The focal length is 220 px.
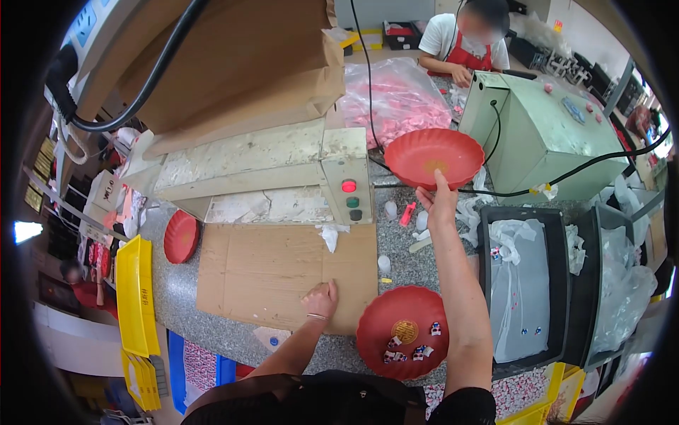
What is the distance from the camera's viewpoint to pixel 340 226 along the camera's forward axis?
0.620 m

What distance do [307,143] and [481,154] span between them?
396 mm

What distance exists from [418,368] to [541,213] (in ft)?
1.788

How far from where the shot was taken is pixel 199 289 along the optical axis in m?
0.640

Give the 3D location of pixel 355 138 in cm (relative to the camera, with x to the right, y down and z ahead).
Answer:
(1.1, -13.2, 38.5)

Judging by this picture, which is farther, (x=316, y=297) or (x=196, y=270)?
(x=196, y=270)

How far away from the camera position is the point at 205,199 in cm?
71.1

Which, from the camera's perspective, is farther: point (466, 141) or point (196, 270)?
point (196, 270)

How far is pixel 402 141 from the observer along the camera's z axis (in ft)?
1.893

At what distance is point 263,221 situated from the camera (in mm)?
668

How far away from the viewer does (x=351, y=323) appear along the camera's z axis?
525 mm

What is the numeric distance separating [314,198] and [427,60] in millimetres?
840

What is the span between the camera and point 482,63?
73.3 cm

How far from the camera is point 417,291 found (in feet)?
1.653

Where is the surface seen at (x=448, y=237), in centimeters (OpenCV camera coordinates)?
(16.6, 4.5, 33.5)

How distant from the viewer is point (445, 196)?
0.365 metres

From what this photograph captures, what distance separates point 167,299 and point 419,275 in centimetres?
103.0

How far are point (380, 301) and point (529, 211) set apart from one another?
47.9 cm

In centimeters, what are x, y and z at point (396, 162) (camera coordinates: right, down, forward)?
(12.2, -12.6, 54.9)

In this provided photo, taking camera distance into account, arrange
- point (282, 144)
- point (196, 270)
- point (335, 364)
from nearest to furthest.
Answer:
1. point (282, 144)
2. point (335, 364)
3. point (196, 270)

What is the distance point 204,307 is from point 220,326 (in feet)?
0.340

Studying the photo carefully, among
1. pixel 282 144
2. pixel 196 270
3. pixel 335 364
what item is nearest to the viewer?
pixel 282 144
